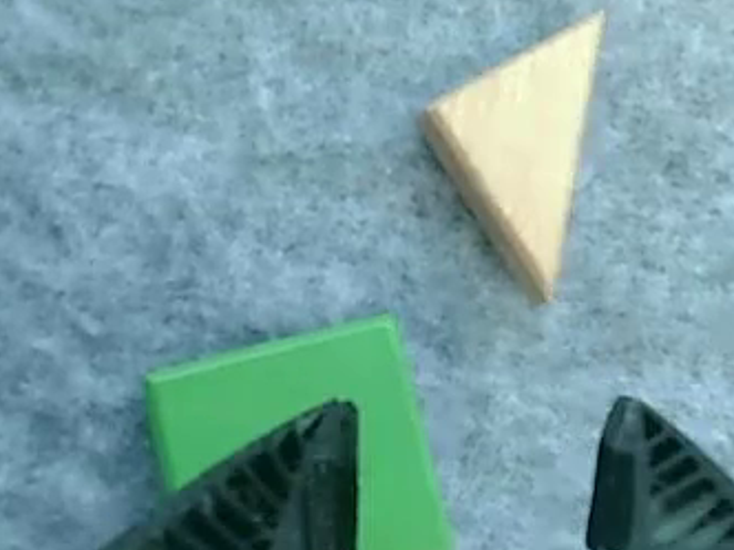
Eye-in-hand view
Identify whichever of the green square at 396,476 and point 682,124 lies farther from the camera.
point 682,124

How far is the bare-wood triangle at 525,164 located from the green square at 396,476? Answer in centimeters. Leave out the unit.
4.9

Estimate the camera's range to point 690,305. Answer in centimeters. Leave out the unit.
15.8

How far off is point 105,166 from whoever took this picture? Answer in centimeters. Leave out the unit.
14.7

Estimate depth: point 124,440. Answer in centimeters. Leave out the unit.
14.0

